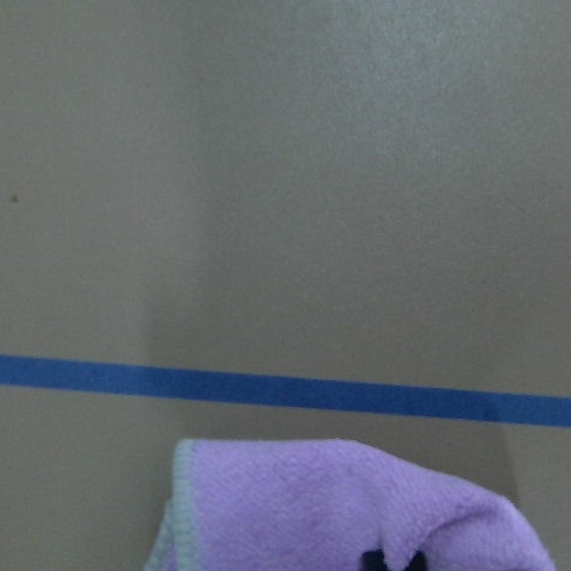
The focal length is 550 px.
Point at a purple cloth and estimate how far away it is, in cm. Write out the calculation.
Position in the image: (305, 504)
Opposite edges: (169, 505), (512, 505)
Size in pixels = 512 - 169 = 343 px
True size ≈ 10.1 cm
Distance from the camera = focal length * true size / size in pixels = 550 * 10.1 / 343 = 16.2 cm
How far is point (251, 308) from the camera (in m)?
0.186
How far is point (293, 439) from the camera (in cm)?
18.6
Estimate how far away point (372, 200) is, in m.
0.186
